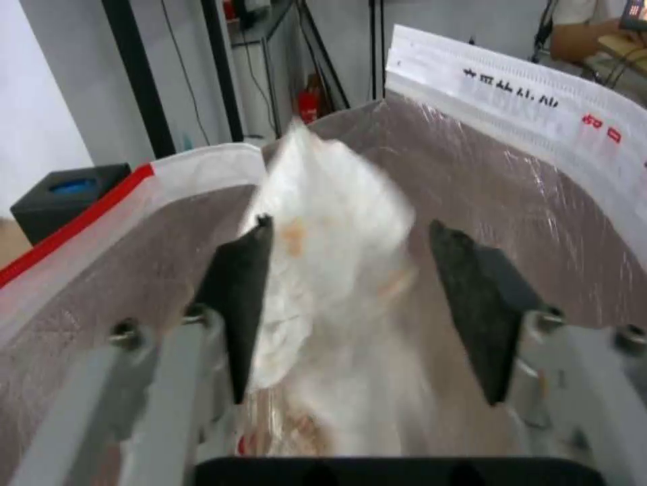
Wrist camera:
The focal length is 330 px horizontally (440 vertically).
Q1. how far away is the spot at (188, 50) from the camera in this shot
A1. ~1116 mm

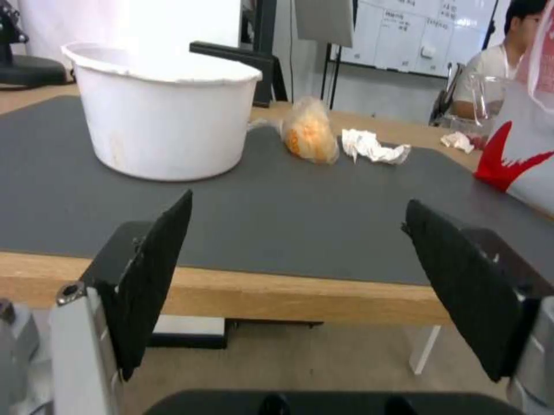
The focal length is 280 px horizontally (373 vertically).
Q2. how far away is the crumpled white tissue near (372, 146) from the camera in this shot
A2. ~496 mm

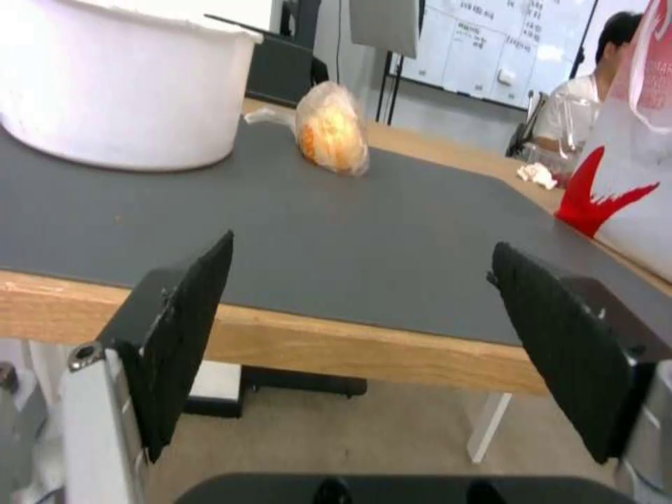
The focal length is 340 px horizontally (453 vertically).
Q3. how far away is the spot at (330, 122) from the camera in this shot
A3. ~360 mm

